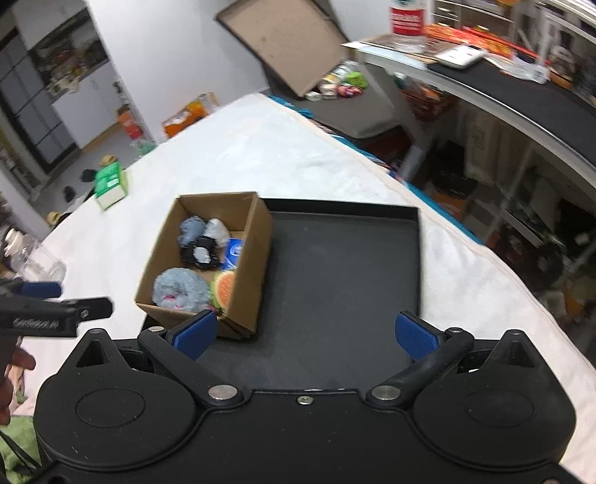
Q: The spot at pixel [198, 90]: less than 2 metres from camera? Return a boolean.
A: True
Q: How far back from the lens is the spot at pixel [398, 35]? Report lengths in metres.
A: ~0.349 metres.
